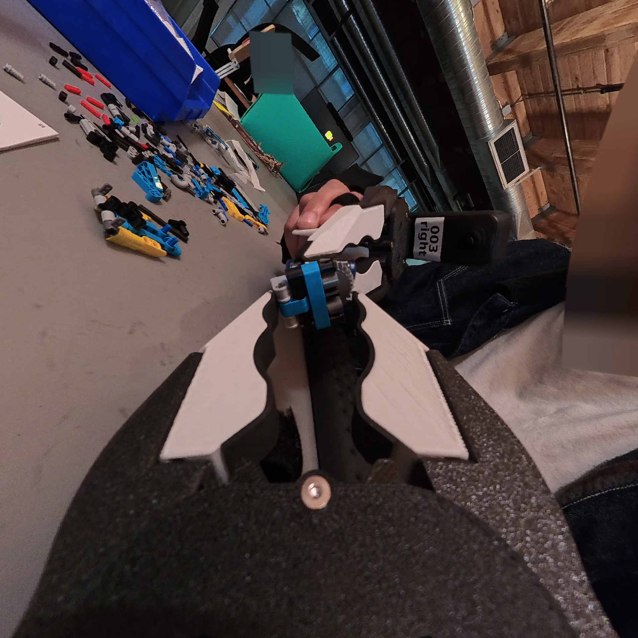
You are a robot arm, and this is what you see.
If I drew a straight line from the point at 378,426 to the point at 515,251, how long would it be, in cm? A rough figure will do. Around 46 centimetres.
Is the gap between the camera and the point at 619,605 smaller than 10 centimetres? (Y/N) N
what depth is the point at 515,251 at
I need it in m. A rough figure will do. About 0.41 metres from the camera.
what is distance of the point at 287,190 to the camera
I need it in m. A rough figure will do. Close to 1.18 metres.
